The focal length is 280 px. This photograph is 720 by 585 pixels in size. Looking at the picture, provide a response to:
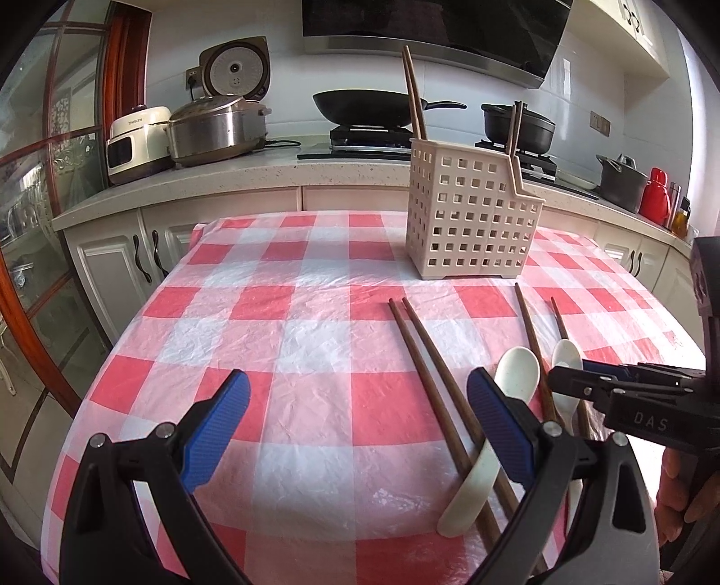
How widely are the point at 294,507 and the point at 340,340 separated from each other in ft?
0.444

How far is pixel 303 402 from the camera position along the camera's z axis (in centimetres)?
17.3

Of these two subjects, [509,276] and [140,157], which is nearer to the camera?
[509,276]

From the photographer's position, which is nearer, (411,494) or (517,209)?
(411,494)

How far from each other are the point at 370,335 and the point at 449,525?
0.159 metres

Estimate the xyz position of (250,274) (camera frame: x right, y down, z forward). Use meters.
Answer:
(-0.127, -0.026, 0.307)

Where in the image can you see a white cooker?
[135,144]

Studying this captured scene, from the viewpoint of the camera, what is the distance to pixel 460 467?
133mm

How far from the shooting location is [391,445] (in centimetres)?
14.9

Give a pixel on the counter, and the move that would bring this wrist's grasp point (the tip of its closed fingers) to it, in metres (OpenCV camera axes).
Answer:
(270, 167), offset (-0.153, -0.259, 0.297)

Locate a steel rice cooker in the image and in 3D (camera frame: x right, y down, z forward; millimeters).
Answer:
(216,126), at (-362, -433, 543)

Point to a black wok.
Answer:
(365,108)

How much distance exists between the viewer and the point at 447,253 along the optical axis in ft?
0.941

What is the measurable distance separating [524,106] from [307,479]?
97.9 cm

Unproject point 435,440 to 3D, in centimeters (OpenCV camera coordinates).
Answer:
(4.7, 8.9, 15.1)

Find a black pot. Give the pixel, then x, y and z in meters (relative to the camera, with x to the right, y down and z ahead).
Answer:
(537, 133), at (0.507, -0.460, 0.565)

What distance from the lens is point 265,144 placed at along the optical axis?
2.547ft

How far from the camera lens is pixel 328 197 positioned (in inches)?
19.03

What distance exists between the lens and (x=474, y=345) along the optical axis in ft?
0.721

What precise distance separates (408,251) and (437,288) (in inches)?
2.96

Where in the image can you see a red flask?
(655, 196)

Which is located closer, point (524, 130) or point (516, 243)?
point (516, 243)

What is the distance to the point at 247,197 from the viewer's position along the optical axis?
0.468 metres
